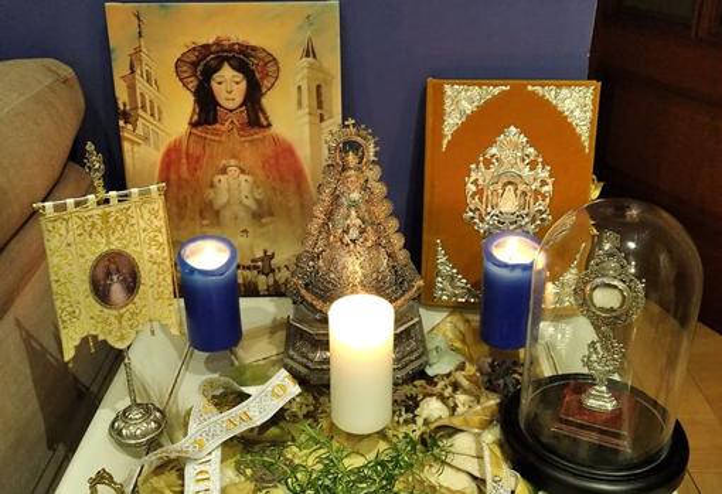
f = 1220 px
Q: I'm wondering how far the blue candle at (507,288) is from the ornate metal stand at (606,316).
(a) 11.8 cm (b) 24.3 cm
A: a
Q: Length of the white candle at (361,363) (longest side)?
(a) 13.0 cm (b) 6.3 cm
A: a
Q: How much jaw opening does the white candle at (361,363) require?
(a) 1.2 cm (b) 2.7 cm (c) 12.1 cm (d) 5.7 cm
A: d
Q: How long is the crowned figurine at (353,259) from one end to the other?
(a) 26.0 cm (b) 47.4 cm
A: a
Q: What is the real-world size of the blue candle at (507,288) at its longest?
(a) 11.9 cm (b) 2.8 cm (c) 7.4 cm (d) 4.6 cm
A: a
